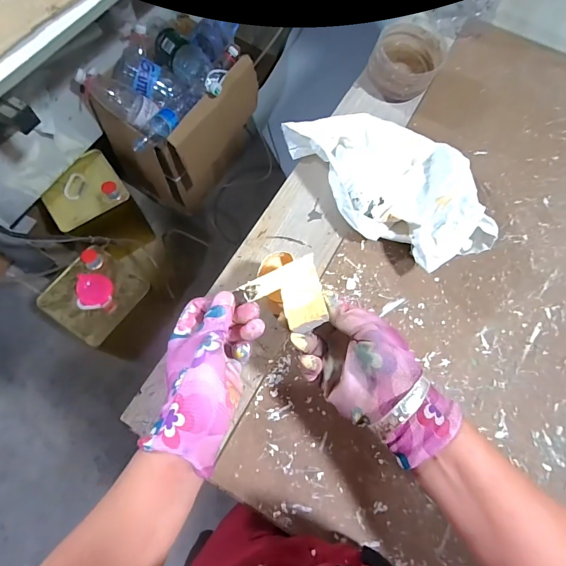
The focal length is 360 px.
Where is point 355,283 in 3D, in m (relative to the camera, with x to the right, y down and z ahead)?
(0.092, 0.001, 0.458)

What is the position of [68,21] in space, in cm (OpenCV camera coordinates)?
(-39.1, -47.6, 65.9)

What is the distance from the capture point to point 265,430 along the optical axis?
0.393m

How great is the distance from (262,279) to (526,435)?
344mm

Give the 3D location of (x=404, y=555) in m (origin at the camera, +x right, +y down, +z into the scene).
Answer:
(0.120, 0.269, 0.358)

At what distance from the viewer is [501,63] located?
23.86 inches

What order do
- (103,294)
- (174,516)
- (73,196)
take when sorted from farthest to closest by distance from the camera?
(73,196)
(103,294)
(174,516)

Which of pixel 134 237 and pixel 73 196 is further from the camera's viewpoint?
pixel 134 237

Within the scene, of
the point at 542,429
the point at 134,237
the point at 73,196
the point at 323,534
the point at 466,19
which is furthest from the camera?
the point at 134,237

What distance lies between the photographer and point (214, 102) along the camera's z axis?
1.117m

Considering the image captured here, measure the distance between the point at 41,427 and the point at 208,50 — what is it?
1.414 m

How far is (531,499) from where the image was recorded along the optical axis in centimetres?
24.1

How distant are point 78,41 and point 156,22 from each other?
26.2 centimetres

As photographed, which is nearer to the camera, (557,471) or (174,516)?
(174,516)

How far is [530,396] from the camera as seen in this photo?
0.420 m

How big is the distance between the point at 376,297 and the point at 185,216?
1226 millimetres

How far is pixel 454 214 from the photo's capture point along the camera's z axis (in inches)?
16.63

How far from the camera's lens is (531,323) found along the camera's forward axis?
0.452 metres

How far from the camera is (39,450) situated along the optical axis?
125.0 centimetres

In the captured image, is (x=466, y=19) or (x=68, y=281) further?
(x=68, y=281)

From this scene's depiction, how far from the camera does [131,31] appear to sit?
1.120 meters

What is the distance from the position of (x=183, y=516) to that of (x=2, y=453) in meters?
1.373

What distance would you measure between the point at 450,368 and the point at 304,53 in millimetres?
1536
